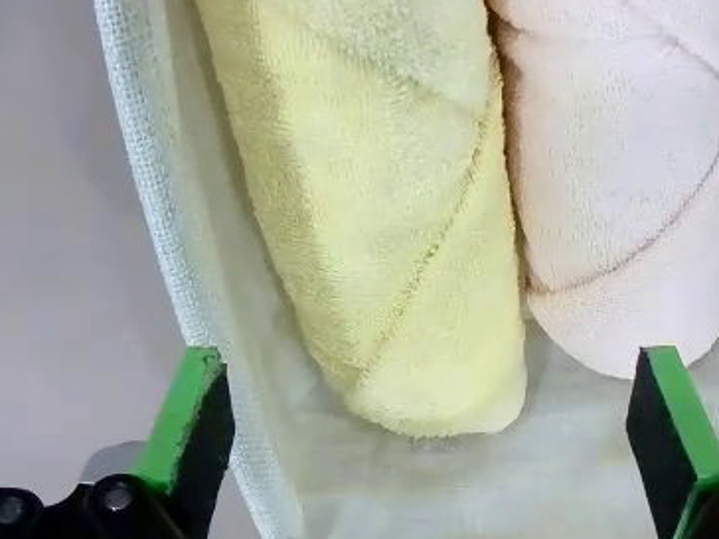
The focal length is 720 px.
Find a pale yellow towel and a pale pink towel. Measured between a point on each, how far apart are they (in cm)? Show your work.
Pale yellow towel: pixel (360, 123), depth ≈ 17.8 cm
Pale pink towel: pixel (619, 46), depth ≈ 17.9 cm
Difference in the image plane ≈ 6.9 cm
Depth difference = 17.9 - 17.8 = 0.1 cm
Straight-line distance = sqrt(difference in the image plane^2 + depth difference^2) = sqrt(6.9^2 + 0.1^2) = 6.9 cm
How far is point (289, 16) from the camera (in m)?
0.157
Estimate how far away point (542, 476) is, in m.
0.258
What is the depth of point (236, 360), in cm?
17.5
